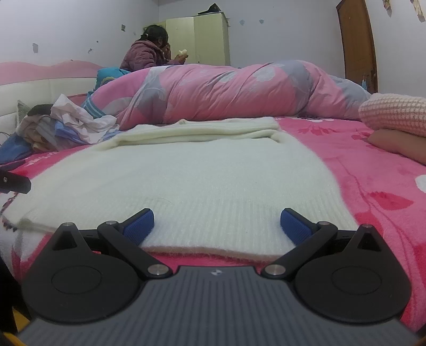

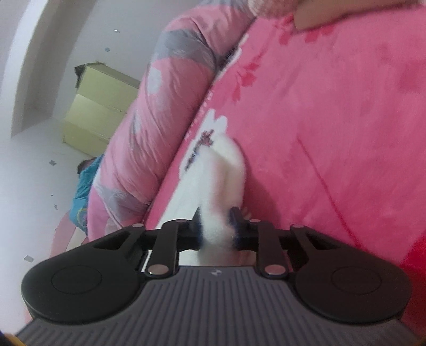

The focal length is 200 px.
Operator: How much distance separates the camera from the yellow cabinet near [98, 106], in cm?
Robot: 188.6
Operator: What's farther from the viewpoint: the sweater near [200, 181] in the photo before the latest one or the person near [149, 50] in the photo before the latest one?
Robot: person
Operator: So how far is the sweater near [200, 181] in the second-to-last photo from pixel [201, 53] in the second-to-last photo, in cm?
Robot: 234.1
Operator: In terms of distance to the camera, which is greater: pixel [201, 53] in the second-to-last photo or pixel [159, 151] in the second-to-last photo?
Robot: pixel [201, 53] in the second-to-last photo
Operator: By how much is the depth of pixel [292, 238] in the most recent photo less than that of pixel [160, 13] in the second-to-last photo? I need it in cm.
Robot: 225.0
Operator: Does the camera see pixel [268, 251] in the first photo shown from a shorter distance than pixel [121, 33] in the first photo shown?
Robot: Yes.
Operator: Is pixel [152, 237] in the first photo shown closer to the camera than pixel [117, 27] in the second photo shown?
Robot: Yes.
